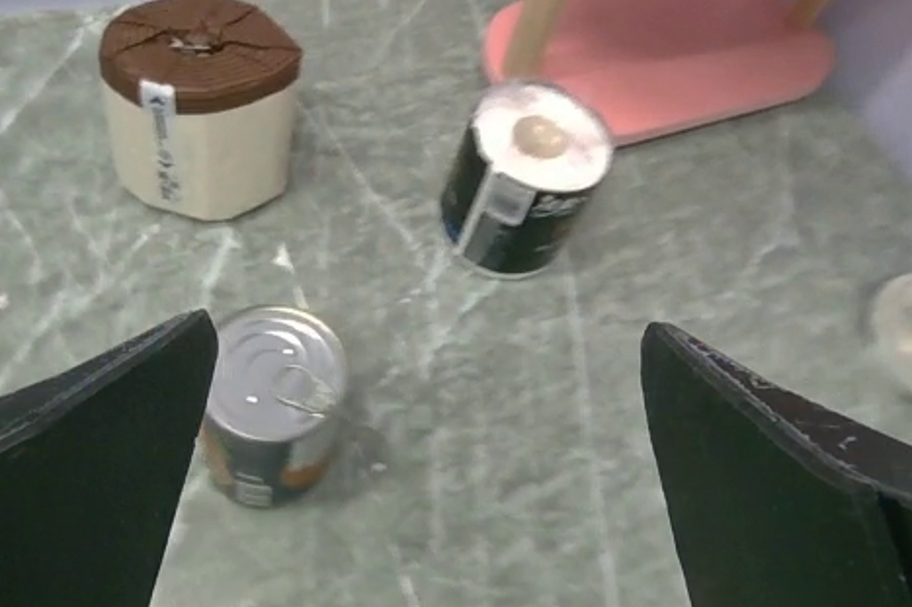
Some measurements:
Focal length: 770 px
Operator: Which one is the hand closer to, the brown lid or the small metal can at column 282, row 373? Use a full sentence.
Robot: Out of the brown lid and the small metal can at column 282, row 373, the TCP is closer to the small metal can.
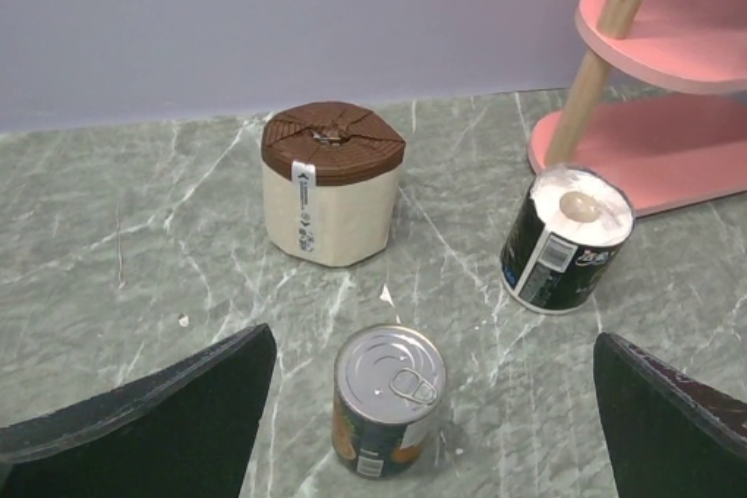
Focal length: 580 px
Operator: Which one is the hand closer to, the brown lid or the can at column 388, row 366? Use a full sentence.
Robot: Out of the brown lid and the can at column 388, row 366, the TCP is closer to the can.
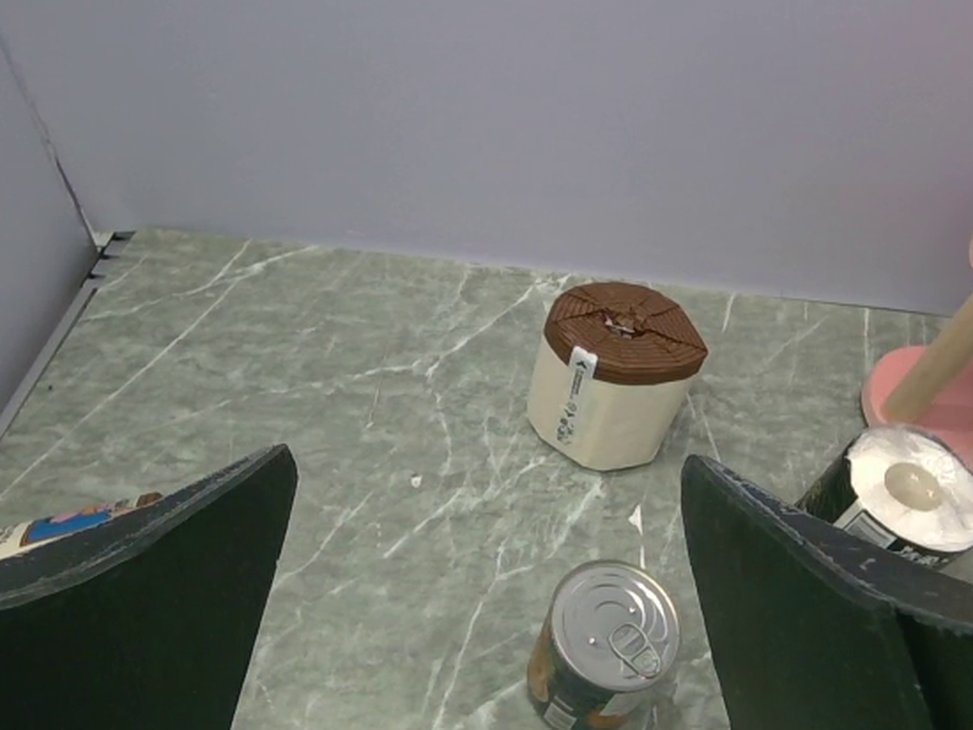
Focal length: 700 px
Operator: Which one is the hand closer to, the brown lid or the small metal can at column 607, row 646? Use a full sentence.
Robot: Out of the brown lid and the small metal can at column 607, row 646, the TCP is closer to the small metal can.
